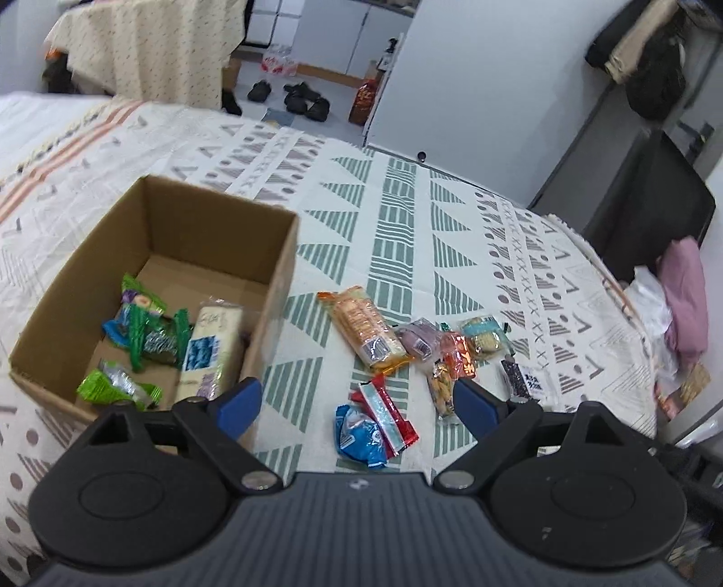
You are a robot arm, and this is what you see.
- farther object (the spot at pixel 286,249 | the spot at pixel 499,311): spot at pixel 499,311
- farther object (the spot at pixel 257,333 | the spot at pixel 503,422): spot at pixel 257,333
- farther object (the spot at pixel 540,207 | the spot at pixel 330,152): spot at pixel 540,207
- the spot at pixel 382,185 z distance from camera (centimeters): 51.8
